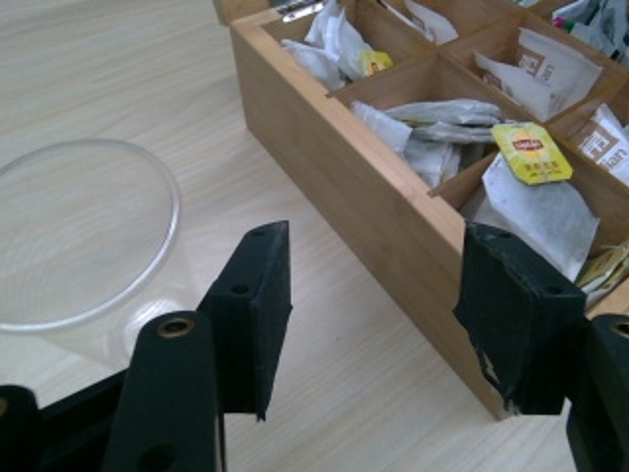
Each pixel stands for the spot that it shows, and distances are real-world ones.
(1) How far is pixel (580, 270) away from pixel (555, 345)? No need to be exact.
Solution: About 13 cm.
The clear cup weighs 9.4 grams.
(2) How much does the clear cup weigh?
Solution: The clear cup weighs 9.4 grams.
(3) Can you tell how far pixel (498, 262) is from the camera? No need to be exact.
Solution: Depth: 8 cm.
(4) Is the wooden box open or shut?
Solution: The wooden box is open, with its compartments exposed.
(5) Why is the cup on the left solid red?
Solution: The cup isn't red; it is clear and see-through.
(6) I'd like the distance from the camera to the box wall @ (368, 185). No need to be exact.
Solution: Its depth is about 19 cm.
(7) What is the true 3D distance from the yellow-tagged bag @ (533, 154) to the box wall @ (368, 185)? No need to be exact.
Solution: It's about 7 cm.
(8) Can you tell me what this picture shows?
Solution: A black two-fingered gripper is held over a light wood-grain table, with a clear cup on the left and a divided wooden box of tea bags on the right.
